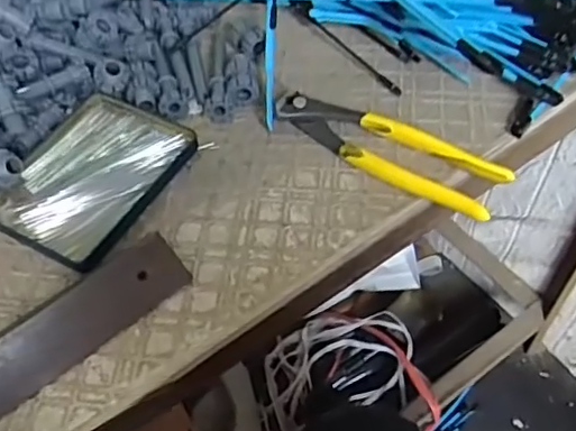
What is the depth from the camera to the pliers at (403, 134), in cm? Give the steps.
Edge pixels: (276, 116), (488, 211)
Real size across the line of sight ~ 15.7 cm
Size in pixels = sqrt((488 - 276)**2 + (211 - 116)**2) = 232 px
Focal length ~ 630 px
Distance = focal length * real size / size in pixels = 630 * 15.7 / 232 = 42.6 cm
